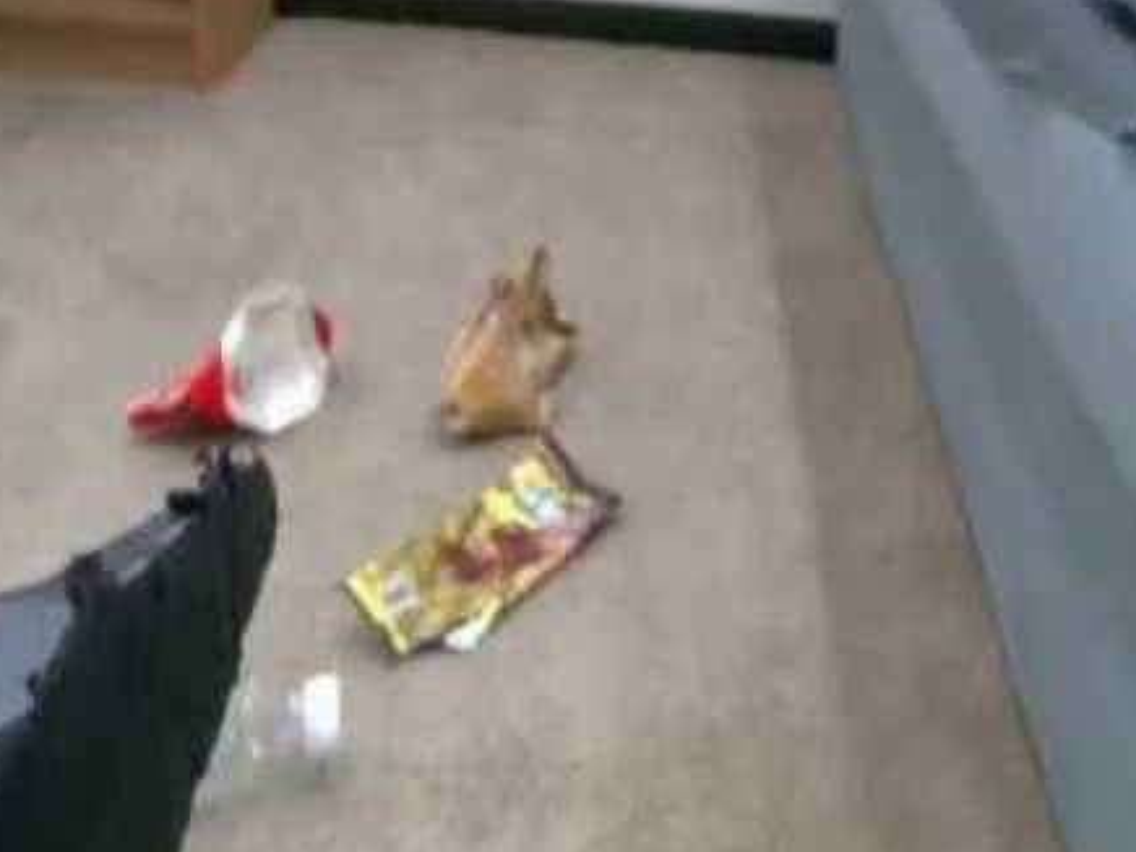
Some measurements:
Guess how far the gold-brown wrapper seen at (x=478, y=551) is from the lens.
about 85.2 cm
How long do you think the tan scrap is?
about 16.1 cm
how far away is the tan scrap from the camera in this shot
about 101.9 cm
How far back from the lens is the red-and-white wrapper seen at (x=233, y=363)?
about 94.1 cm
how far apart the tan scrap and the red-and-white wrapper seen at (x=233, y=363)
about 20.8 cm
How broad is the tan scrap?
about 9.1 cm
